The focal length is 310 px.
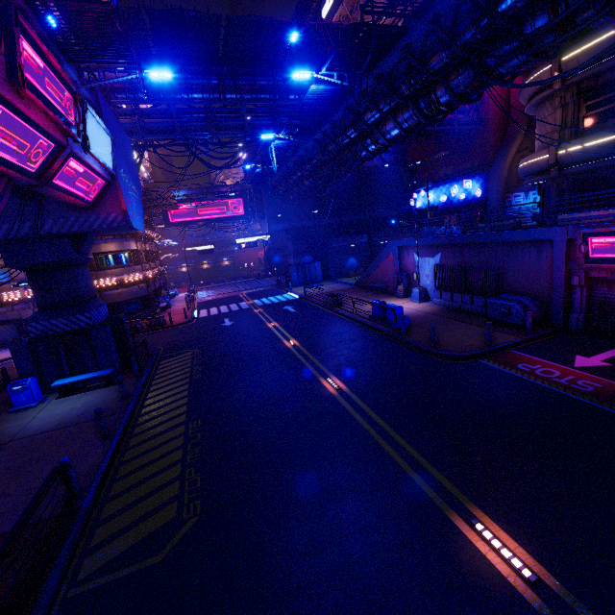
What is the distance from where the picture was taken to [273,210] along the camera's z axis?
119 feet

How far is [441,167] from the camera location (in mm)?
36594

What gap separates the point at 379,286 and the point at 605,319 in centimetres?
1589

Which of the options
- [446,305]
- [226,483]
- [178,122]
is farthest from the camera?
[178,122]

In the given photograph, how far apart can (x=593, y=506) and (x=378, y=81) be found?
15752 millimetres

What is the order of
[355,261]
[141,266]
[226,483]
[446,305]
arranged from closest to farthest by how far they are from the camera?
[226,483], [446,305], [141,266], [355,261]

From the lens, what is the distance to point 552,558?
17.2ft

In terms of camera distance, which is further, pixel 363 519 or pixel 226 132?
pixel 226 132

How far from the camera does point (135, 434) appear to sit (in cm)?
1077

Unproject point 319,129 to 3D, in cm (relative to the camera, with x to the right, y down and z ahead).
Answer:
(76, -1122, 1936)

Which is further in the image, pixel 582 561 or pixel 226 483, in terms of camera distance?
pixel 226 483

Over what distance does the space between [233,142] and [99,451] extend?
22790mm

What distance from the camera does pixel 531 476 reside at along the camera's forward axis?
6.90 meters

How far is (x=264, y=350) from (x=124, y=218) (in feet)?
31.8

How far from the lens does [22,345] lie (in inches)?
566

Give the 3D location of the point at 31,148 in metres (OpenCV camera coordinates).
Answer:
(-7.38, -4.25, 8.22)

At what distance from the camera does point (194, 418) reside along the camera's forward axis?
1131cm

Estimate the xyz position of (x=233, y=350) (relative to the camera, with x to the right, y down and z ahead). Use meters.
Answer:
(-4.40, 2.56, 18.39)

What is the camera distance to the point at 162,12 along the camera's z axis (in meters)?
17.2

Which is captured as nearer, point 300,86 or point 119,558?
point 119,558

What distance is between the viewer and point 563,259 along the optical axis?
13.8 metres

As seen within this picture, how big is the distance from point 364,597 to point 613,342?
47.2ft

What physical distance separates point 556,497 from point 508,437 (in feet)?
6.29
